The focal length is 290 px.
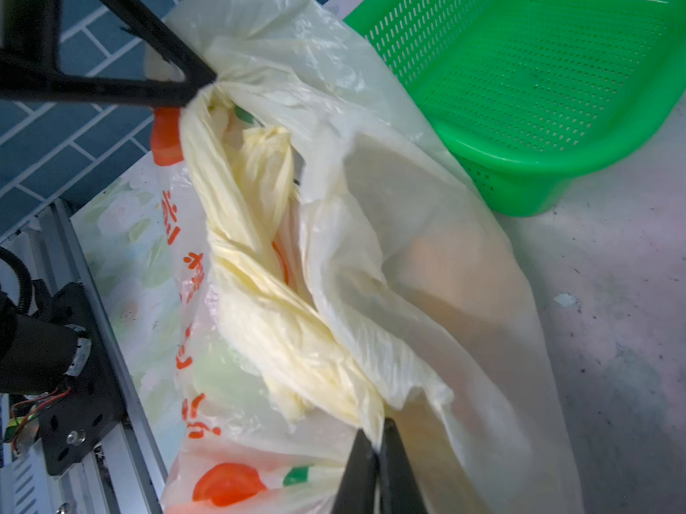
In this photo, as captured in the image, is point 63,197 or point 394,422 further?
point 63,197

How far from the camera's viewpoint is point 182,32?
0.141 metres

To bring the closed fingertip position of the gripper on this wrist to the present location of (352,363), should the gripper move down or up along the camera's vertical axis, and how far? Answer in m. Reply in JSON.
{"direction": "up", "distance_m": 0.023}

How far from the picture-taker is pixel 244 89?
14.1 cm

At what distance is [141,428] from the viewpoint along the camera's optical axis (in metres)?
0.278

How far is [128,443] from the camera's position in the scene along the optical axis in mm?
276

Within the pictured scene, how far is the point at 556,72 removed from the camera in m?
0.296

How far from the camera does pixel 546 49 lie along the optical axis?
0.316 m

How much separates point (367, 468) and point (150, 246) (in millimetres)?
409

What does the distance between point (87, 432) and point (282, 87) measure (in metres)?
0.329

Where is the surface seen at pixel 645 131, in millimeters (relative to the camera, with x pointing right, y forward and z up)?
(158, 137, 62)

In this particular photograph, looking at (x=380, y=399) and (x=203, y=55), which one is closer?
(x=380, y=399)

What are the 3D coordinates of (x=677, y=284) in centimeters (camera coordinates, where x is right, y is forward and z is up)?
(23.7, 17.9, -1.7)

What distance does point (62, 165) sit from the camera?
50.7 cm

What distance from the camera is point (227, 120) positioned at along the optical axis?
141mm

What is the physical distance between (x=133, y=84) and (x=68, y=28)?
475mm

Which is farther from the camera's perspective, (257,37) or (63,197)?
(63,197)

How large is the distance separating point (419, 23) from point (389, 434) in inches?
14.56

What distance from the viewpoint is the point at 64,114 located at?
1.580ft

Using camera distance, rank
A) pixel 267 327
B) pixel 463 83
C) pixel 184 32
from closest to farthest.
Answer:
pixel 267 327 → pixel 184 32 → pixel 463 83

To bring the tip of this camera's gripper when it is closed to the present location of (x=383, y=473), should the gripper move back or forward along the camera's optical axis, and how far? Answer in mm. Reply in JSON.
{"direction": "back", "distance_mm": 23}

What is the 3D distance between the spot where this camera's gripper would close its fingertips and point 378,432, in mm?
13

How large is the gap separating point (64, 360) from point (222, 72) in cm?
31.7

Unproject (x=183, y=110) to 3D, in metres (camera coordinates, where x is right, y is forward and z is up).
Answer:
(-0.070, 0.141, 0.061)

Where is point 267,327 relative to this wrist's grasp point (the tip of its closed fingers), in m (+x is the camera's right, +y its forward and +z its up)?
(-0.034, 0.006, 0.033)

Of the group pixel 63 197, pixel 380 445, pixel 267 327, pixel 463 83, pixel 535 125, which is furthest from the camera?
pixel 63 197

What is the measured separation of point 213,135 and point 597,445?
263mm
